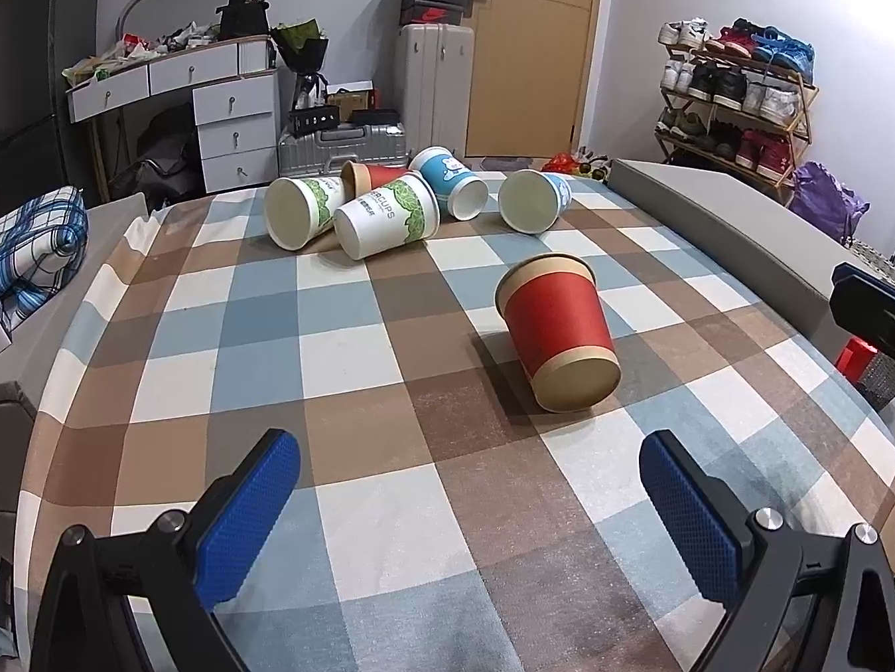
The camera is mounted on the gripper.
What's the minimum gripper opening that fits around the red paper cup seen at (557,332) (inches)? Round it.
2
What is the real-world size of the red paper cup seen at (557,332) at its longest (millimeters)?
98
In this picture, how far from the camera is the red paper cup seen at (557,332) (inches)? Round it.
9
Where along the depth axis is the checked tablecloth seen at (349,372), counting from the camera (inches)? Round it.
10
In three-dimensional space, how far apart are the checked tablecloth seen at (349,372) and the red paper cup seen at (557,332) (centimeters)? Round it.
13
